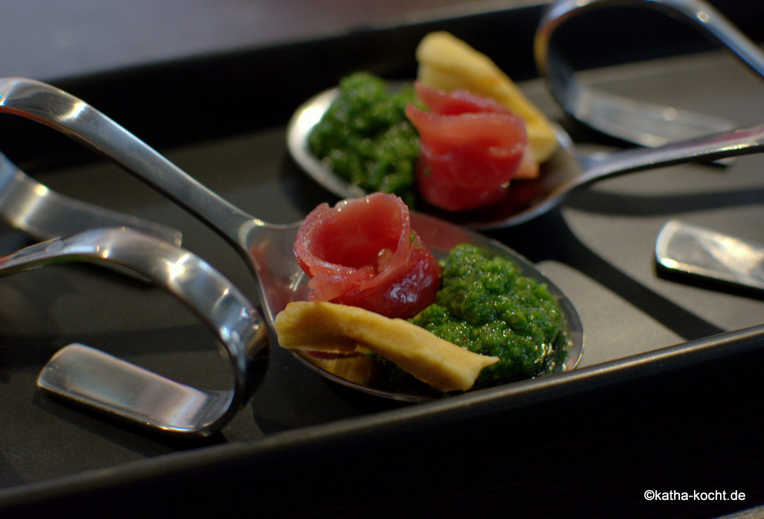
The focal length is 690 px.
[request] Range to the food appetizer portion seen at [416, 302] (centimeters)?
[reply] 12.6 centimeters.
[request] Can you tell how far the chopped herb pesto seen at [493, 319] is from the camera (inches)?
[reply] 4.7 inches.
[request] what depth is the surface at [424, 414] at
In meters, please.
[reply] 0.102 meters.
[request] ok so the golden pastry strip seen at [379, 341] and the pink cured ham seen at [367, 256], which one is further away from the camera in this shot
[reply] The pink cured ham.
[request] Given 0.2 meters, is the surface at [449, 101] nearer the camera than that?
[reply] Yes.
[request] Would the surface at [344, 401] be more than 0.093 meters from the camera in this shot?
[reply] Yes.
